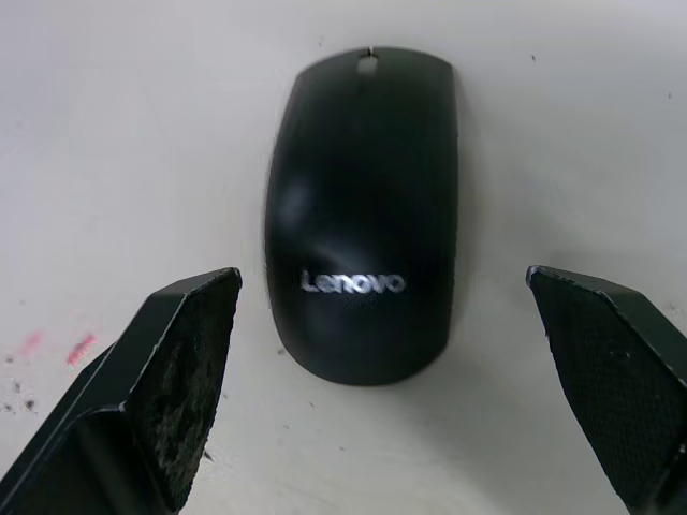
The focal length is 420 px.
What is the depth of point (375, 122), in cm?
12.0
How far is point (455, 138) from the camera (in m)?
0.127
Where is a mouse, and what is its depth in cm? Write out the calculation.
Pixel: (361, 204)
Opposite edges: (265, 214), (456, 217)
Apparent size = √((456 − 265)² + (217 − 214)²) = 191 px
Physical size ≈ 5.3 cm
Distance from the camera = focal length × physical size ÷ apparent size = 420 × 5.3 ÷ 191 = 11.7 cm
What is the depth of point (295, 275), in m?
0.110
